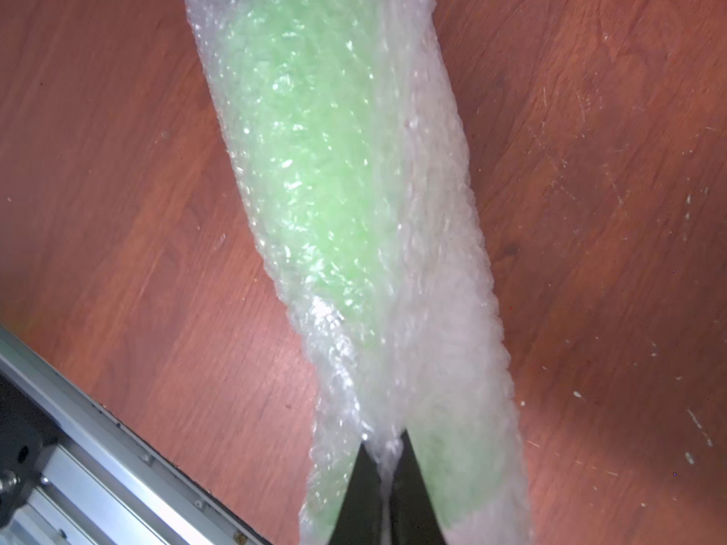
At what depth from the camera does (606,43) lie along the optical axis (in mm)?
169

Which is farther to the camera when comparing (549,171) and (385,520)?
(549,171)

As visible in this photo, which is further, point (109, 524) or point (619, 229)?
point (109, 524)

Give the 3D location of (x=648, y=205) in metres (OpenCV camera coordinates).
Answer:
(0.152, -0.033, 0.161)

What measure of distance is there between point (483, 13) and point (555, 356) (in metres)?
0.188

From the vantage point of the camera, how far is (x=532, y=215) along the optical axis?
0.173 m

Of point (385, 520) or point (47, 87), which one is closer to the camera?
point (385, 520)

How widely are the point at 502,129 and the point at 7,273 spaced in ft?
1.115

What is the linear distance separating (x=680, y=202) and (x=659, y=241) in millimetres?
23

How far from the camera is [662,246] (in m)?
0.159

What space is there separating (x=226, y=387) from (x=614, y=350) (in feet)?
0.721

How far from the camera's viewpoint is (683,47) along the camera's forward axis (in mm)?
160

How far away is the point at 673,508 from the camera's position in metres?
0.153

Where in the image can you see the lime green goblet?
(305, 149)

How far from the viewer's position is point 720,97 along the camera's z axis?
15.6 cm

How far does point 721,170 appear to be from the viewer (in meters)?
0.154

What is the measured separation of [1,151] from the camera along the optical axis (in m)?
0.253

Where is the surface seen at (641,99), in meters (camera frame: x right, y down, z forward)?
(0.153, -0.088, 0.164)
